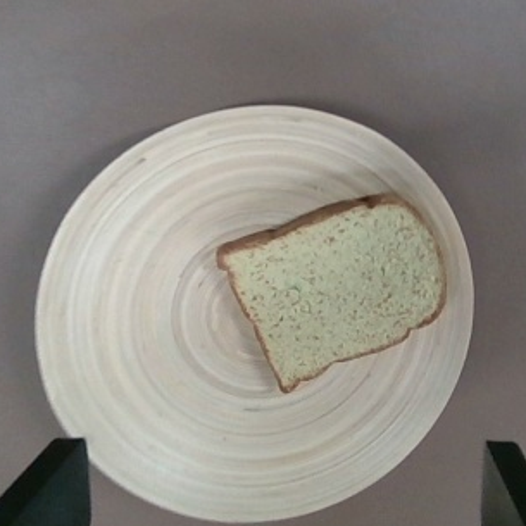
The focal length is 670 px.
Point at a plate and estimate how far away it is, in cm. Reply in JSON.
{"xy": [156, 371], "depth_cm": 47.3}
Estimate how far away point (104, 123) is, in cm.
44.8
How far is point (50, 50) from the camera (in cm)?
42.9
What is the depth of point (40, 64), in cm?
42.9
